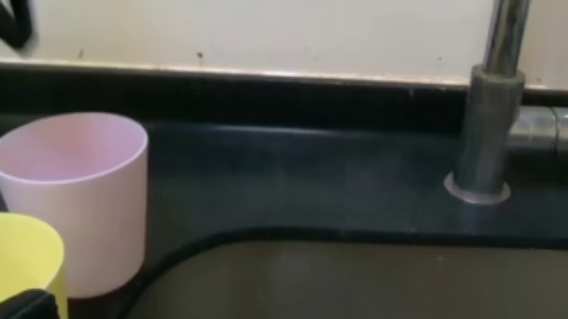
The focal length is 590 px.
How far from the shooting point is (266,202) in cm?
43.0

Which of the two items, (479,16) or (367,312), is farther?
(479,16)

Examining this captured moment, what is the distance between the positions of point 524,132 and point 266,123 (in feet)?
0.74

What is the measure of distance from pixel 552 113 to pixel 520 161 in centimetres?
5.4

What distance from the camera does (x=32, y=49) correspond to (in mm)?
524

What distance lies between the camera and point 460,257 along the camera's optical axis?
397mm

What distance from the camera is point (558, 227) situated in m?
0.40

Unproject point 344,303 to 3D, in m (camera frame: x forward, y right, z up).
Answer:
(0.422, 0.044, -0.103)

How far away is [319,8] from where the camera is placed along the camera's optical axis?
19.11 inches

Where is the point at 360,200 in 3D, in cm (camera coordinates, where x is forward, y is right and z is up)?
(43.1, 5.8, -3.0)

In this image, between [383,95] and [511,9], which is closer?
[511,9]

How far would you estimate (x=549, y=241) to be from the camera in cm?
38.9

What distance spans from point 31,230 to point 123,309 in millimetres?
92

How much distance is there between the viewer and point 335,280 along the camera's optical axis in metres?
0.41

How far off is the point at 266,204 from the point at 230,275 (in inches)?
2.23

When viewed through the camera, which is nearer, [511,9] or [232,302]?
[511,9]

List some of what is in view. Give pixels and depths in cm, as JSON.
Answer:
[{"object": "faucet", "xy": [524, 0], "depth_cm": 35.3}, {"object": "pink cup", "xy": [75, 218], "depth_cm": 30.6}]

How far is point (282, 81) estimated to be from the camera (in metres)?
0.51
